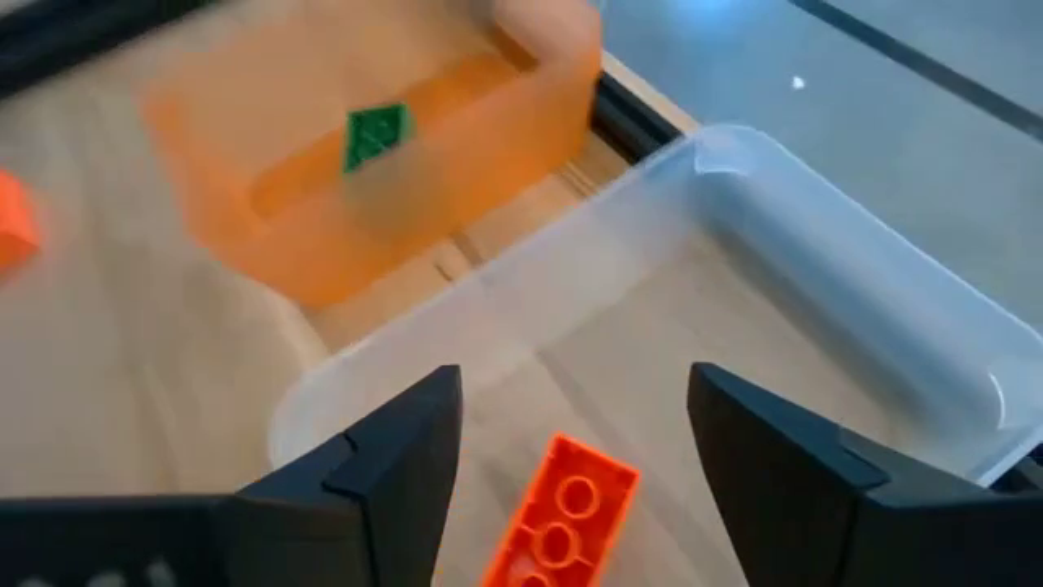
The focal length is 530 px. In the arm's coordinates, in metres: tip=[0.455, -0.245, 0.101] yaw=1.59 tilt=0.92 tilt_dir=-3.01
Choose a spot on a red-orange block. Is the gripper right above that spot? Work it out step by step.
Red-orange block: pixel (554, 514)
Where the gripper would land: (596, 473)
Error right in the picture ≈ -0.014 m
Error up in the picture ≈ -0.013 m
Picture right, in the arm's axes = (cos(yaw), sin(yaw)) = (cos(1.59), sin(1.59)) = (-0.019, 1.000)
Picture up, in the arm's axes = (-sin(yaw), cos(yaw)) = (-1.000, -0.019)
Move = error right × picture right + error up × picture up = -0.014 × (-0.019, 1.000) + (-0.013) × (-1.000, -0.019) = (0.013, -0.014) m
Target = tip + move = (0.455, -0.245) + (0.013, -0.014) = (0.468, -0.259) m
Length of the move = √(0.013² + (-0.014)²) = 0.019 m
Lined up (within 0.02 m)? 0.019 < 0.02, so yes
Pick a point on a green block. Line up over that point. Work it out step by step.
Green block: pixel (375, 134)
Where the gripper would land: (596, 473)
Error right in the picture ≈ -0.102 m
Error up in the picture ≈ 0.167 m
Picture right, in the arm's axes = (cos(yaw), sin(yaw)) = (cos(1.59), sin(1.59)) = (-0.019, 1.000)
Picture up, in the arm's axes = (-sin(yaw), cos(yaw)) = (-1.000, -0.019)
Move = error right × picture right + error up × picture up = -0.102 × (-0.019, 1.000) + 0.167 × (-1.000, -0.019) = (-0.165, -0.105) m
Target = tip + move = (0.455, -0.245) + (-0.165, -0.105) = (0.290, -0.350) m
Length of the move = √((-0.165)² + (-0.105)²) = 0.196 m
Lined up to begin with (within 0.02 m)? 0.196 ≥ 0.02, so no
